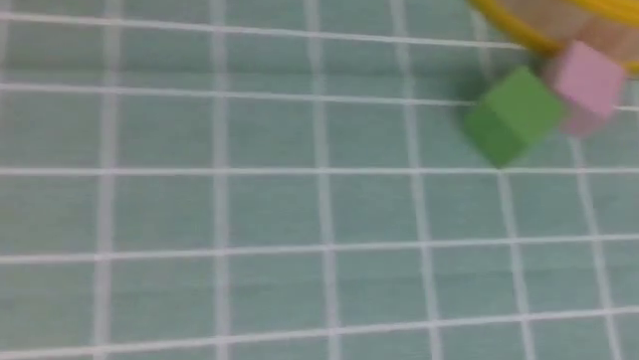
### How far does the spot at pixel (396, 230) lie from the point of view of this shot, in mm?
roughly 447 millimetres

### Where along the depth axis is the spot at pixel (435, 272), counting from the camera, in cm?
roughly 44.4 centimetres

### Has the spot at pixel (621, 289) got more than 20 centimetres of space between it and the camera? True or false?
true

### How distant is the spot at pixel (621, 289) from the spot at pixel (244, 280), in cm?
roughly 19.5 centimetres

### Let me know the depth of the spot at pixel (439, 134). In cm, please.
roughly 47.3 centimetres

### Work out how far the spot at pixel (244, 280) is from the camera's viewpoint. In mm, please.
roughly 421 millimetres

